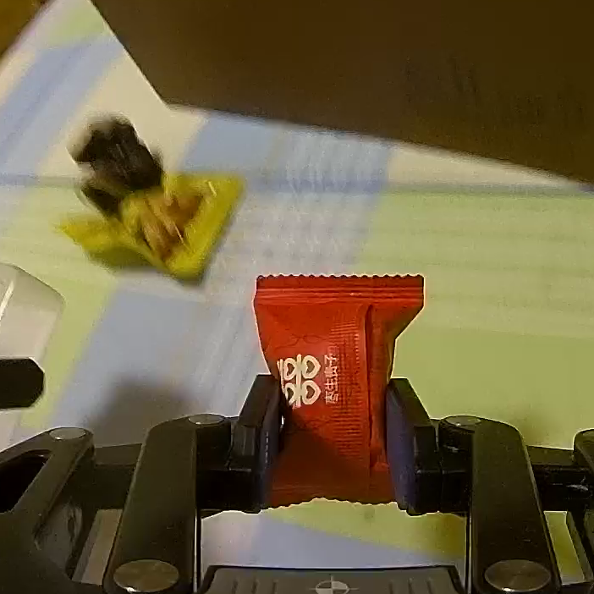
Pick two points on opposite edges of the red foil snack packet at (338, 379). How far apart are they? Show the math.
Physical size ≈ 5.3 cm
Edges: (338, 277), (338, 498)
Size in pixels = 498 - 277 = 221 px
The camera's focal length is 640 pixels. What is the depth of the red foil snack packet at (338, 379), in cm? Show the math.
Depth = focal length × physical size / size in pixels = 640 × 5.3 / 221 = 15.3 cm
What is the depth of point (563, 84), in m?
0.24
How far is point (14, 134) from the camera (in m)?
0.52
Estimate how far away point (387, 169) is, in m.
0.34
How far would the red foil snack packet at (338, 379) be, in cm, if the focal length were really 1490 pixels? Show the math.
Depth = focal length × physical size / size in pixels = 1490 × 5.3 / 221 = 35.7 cm
